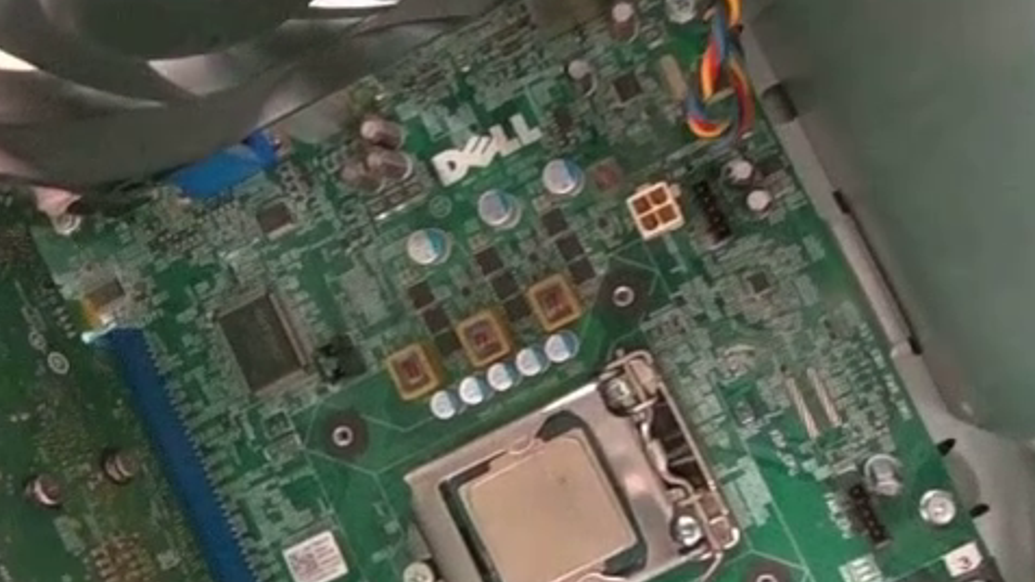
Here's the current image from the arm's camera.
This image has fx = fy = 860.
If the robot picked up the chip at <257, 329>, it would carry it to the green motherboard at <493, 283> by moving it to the right in the frame.
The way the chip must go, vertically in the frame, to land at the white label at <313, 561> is down.
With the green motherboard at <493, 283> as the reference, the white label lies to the left in the picture.
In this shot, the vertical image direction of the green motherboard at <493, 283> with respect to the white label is up.
